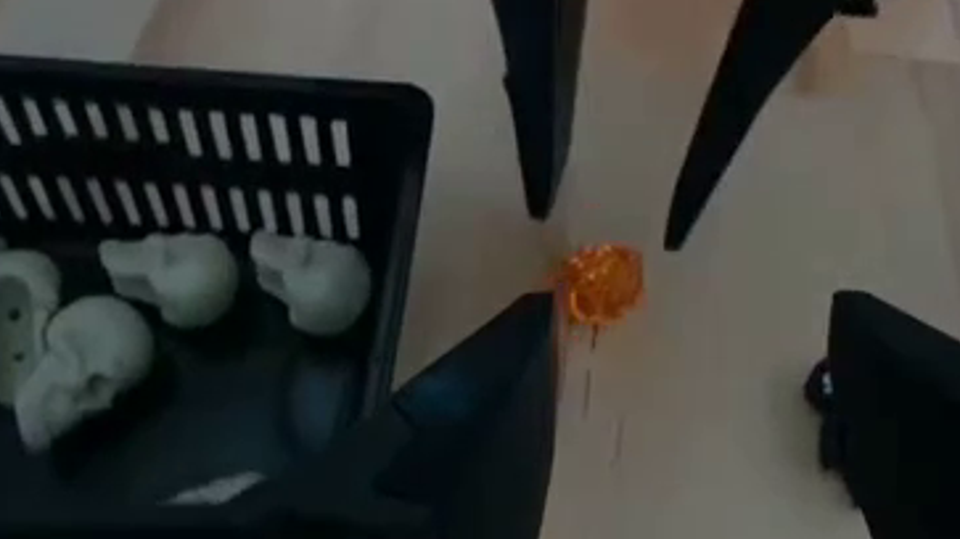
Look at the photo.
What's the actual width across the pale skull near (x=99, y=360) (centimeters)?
1.9 centimetres

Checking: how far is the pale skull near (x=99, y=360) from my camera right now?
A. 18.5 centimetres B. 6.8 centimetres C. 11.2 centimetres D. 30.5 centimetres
A

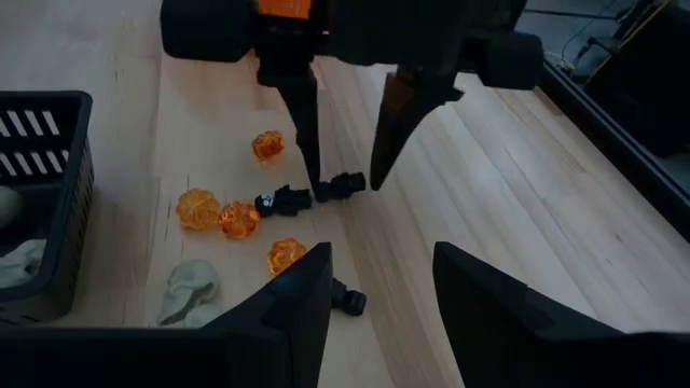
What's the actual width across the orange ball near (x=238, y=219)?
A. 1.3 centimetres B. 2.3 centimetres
B

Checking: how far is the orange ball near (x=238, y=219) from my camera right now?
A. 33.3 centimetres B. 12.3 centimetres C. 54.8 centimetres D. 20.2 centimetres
D

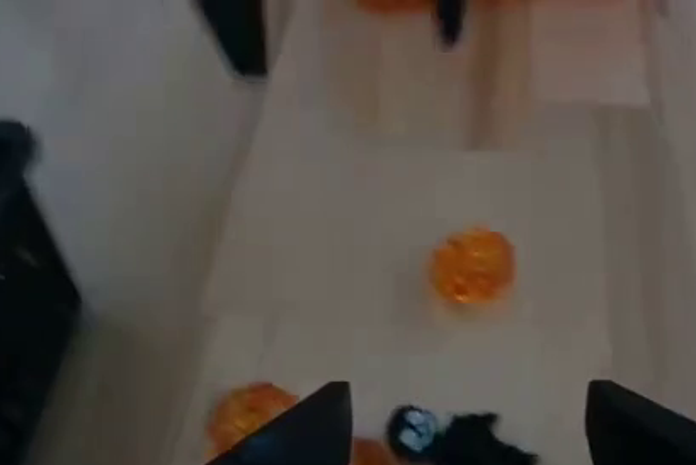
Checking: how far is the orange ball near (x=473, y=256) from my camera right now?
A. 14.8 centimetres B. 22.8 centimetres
A

